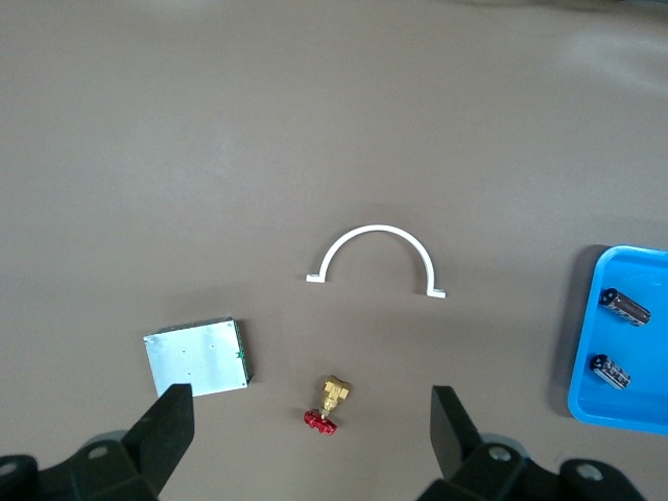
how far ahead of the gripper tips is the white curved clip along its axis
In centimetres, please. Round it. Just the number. 41
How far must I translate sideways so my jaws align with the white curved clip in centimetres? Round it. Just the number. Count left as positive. -15
